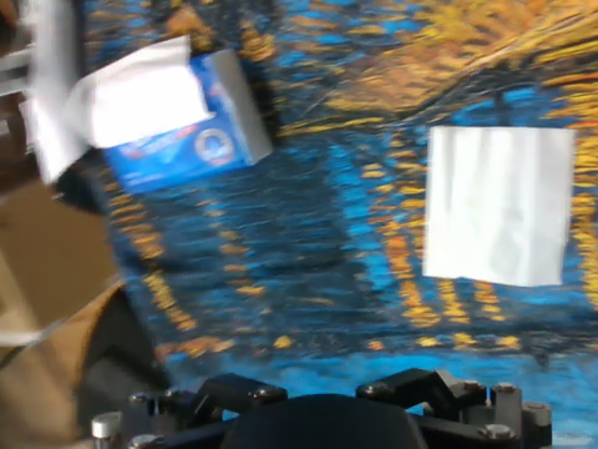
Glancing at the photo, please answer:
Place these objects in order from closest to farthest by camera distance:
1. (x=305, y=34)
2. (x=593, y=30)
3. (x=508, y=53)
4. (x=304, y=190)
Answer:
1. (x=593, y=30)
2. (x=508, y=53)
3. (x=305, y=34)
4. (x=304, y=190)

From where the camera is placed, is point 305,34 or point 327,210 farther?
point 327,210

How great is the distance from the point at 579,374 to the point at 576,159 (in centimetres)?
18.2

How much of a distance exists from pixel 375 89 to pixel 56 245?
48.51 inches

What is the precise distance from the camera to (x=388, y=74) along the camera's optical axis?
0.413 m

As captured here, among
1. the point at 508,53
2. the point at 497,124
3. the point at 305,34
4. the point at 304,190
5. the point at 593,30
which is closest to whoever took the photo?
the point at 593,30

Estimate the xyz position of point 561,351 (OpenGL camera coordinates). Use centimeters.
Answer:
(20.9, -10.1, -44.1)

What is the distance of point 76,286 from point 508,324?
50.58 inches

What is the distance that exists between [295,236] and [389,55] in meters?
0.185

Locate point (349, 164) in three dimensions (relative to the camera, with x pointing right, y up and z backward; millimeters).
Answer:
(42, 50, -461)

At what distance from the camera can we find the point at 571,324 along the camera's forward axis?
42.7cm

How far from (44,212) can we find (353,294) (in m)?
1.126

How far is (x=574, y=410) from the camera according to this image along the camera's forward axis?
1.503ft

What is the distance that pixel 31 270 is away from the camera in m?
1.409

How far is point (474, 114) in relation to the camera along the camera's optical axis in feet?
1.298

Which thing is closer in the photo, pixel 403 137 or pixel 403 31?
pixel 403 31

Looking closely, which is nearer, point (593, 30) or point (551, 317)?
point (593, 30)

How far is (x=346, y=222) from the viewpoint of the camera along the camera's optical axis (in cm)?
48.6

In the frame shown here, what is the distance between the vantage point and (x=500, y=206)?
0.414 meters

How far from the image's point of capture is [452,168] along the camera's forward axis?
0.421 metres

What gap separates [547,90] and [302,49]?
18.1 cm

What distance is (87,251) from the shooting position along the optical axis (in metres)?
1.514

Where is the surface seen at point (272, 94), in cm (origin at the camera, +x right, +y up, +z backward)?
(-2.2, 10.6, -45.9)
